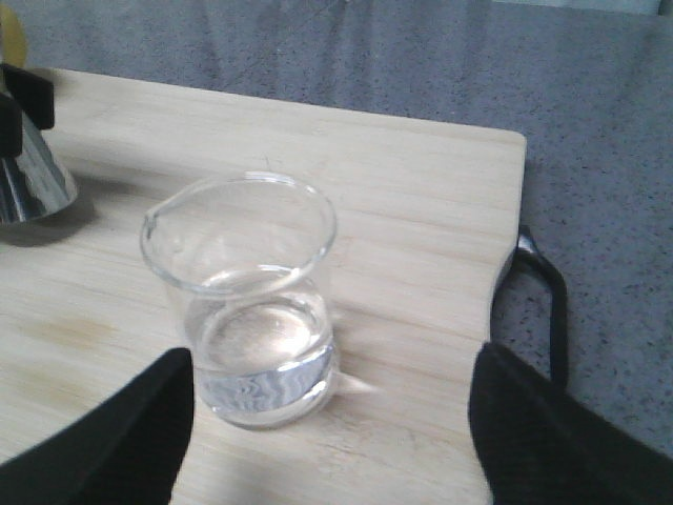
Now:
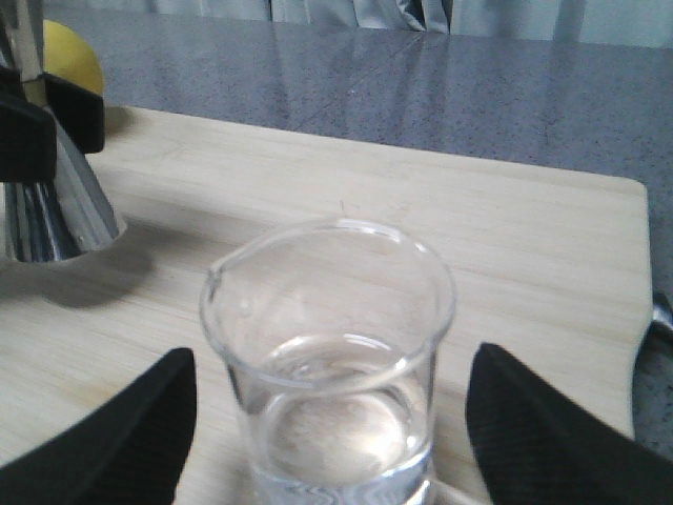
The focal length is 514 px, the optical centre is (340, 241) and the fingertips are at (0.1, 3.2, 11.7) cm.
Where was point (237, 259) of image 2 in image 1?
[168, 206]
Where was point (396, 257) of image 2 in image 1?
[293, 199]
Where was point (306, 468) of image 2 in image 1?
[235, 365]
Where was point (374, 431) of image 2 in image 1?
[288, 336]
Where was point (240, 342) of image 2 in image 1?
[176, 272]
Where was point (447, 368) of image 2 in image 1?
[352, 292]
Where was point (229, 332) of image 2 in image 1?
[166, 264]
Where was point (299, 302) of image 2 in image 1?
[222, 243]
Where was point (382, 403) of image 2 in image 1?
[294, 316]
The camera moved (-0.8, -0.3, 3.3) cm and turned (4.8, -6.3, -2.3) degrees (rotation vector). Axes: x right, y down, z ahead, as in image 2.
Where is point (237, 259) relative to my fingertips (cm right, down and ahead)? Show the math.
In image 1: (168, 206)
Lens distortion: small
Corrected for the turn = (168, 206) rotated by (-4.8, 6.3, 2.3) degrees = (230, 244)
Disparity in y = 244 − 259 = -15 px
Pixels from centre = 244 − 241 = 3 px
Depth = (focal length × move down − pixels from centre × move ahead) / disparity = (514 × (-0.3) − 3 × 3.3) / (-15) = (-154.2 − 9.9) / (-15) = -164.1 / (-15) = 10.9 cm
Right of the camera = (x − centre x) × depth / focal length = (237 − 340) × 10.9 / 514 = -2.2 cm
Down from the camera = (y − centre y) × depth / focal length = (259 − 241) × 10.9 / 514 = 0.4 cm
From the fingertips = (right, down, depth) − fingertips = (-2.2, 0.4, 10.9) − (0.1, 3.2, 11.7) = (-2.3, -2.8, -0.8) cm
Between the fingers? no
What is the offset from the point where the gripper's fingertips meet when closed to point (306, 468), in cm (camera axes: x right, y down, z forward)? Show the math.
In image 1: (235, 365)
Lens distortion: small
Corrected for the turn = (235, 365) rotated by (-4.8, 6.3, 2.3) degrees = (285, 406)
Disparity in y = 406 − 468 = -62 px
Pixels from centre = 406 − 241 = 165 px
Depth = (focal length × move down − pixels from centre × move ahead) / disparity = (514 × (-0.3) − 165 × 3.3) / (-62) = (-154.2 − 544.5) / (-62) = -698.7 / (-62) = 11.3 cm
Right of the camera = (x − centre x) × depth / focal length = (306 − 340) × 11.3 / 514 = -0.7 cm
Down from the camera = (y − centre y) × depth / focal length = (468 − 241) × 11.3 / 514 = 5.0 cm
From the fingertips = (right, down, depth) − fingertips = (-0.7, 5.0, 11.3) − (0.1, 3.2, 11.7) = (-0.8, 1.8, -0.4) cm
Between the fingers? maybe
